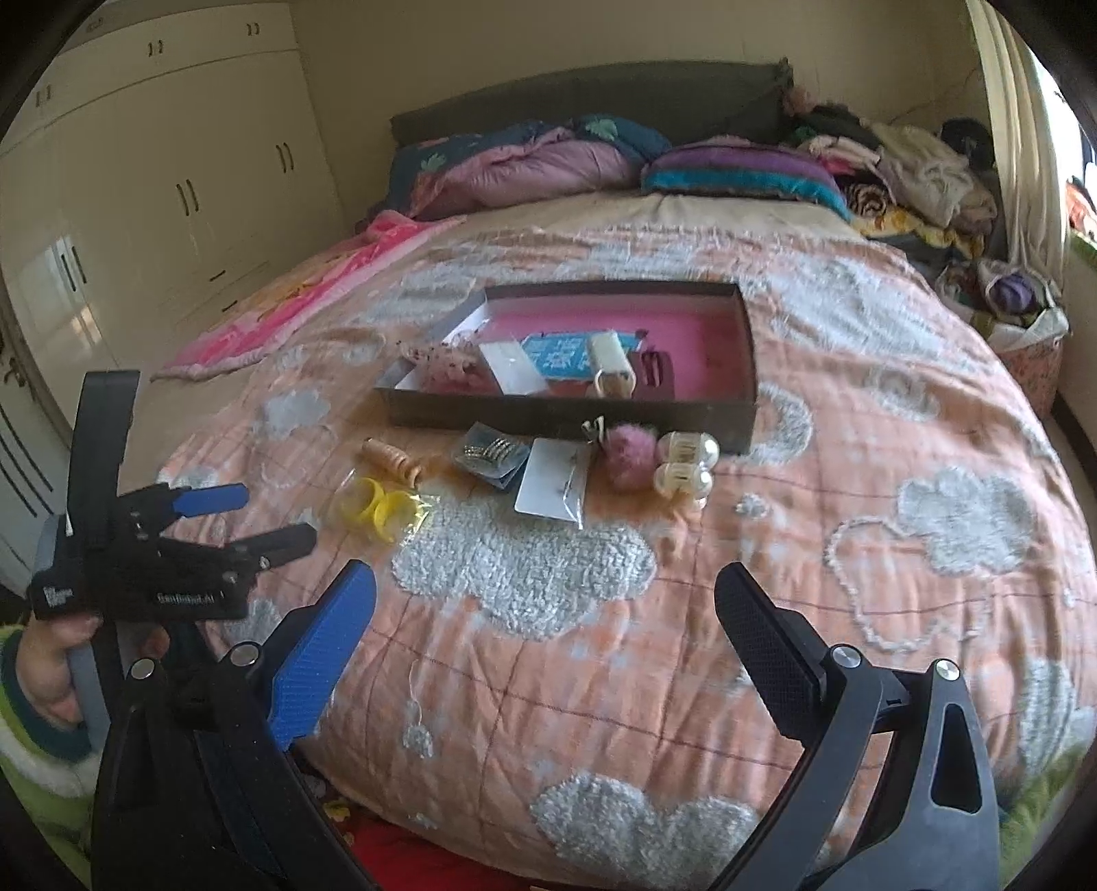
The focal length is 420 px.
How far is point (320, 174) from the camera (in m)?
2.17
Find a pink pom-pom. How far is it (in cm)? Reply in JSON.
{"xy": [628, 453], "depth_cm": 24.4}
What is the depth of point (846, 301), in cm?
40.6
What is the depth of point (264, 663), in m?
0.06
